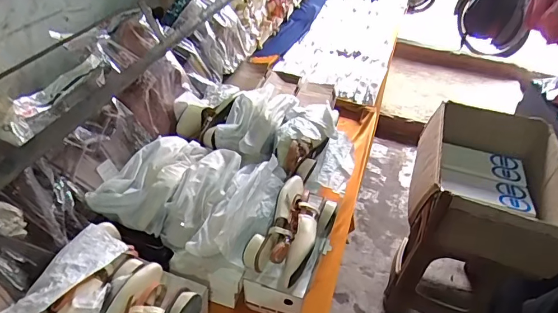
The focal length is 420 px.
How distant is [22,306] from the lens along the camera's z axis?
60.1 centimetres

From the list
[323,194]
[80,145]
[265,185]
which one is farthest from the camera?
[323,194]

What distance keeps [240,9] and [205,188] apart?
2.879 feet

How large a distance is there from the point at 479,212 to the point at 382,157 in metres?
1.397

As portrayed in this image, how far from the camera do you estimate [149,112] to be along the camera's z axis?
974 millimetres

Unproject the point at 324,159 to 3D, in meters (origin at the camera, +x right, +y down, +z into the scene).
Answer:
(0.114, 0.008, 1.058)

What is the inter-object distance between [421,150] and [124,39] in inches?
39.15

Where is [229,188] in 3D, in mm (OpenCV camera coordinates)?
(-105, 69, 900)

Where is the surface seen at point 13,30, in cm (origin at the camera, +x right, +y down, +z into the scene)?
(-59.3, -28.2, 93.7)

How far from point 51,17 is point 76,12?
0.086 metres

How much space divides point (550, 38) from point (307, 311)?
185.8cm

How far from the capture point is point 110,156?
901 mm

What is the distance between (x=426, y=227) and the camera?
4.028ft

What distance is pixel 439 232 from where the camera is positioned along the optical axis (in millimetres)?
1189

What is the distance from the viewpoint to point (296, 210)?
2.769 feet

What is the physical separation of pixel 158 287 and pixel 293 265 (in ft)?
0.777

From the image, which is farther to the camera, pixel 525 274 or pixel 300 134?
pixel 525 274

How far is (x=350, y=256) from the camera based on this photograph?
1820 mm

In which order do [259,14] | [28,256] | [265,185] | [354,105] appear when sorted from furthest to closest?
[259,14]
[354,105]
[265,185]
[28,256]

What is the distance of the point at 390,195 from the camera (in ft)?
7.223

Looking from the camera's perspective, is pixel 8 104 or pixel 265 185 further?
pixel 265 185

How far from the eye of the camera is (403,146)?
8.338 feet
